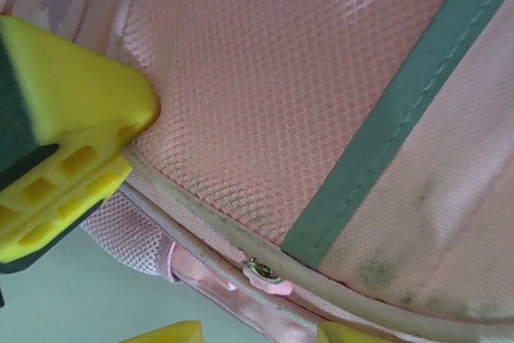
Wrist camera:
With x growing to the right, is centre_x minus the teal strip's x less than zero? yes
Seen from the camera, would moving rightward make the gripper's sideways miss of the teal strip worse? no
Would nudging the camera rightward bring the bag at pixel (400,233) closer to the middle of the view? yes
